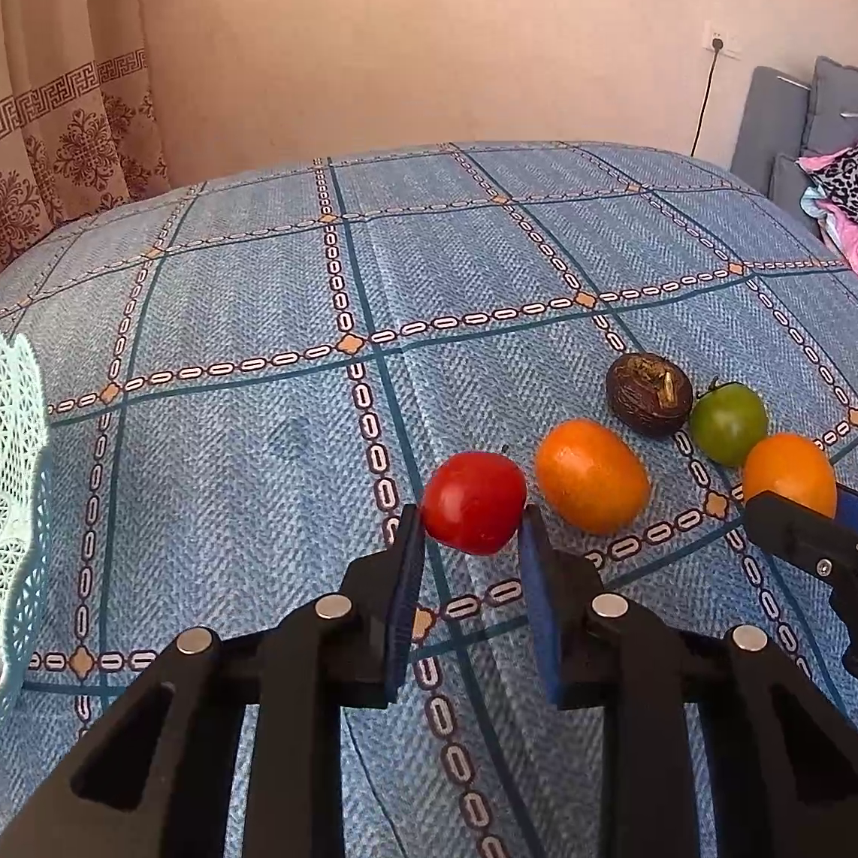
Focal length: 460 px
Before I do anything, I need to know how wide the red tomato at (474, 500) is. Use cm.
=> 2.5 cm.
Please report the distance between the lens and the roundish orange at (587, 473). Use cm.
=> 14.3 cm.
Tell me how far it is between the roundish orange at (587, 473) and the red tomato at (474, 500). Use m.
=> 0.048 m.
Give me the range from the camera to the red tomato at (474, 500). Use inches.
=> 4.4 in.
